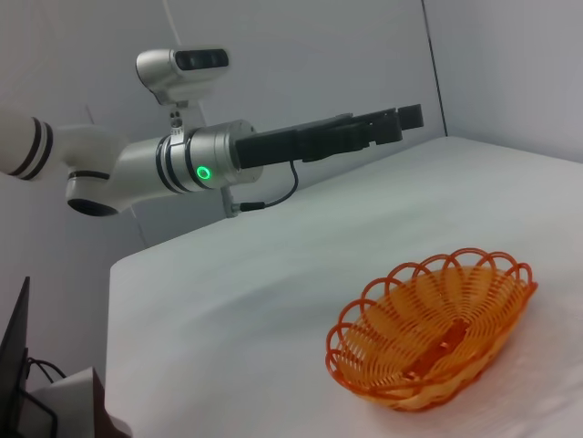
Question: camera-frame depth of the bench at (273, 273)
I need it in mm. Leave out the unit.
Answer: 664

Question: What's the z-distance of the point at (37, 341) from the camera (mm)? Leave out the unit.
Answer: 1194

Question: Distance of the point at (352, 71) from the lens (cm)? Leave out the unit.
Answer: 91.3

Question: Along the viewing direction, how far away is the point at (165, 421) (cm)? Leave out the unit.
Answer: 45.8

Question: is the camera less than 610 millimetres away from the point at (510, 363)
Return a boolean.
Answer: true

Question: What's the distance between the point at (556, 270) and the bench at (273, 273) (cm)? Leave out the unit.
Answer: 30.8

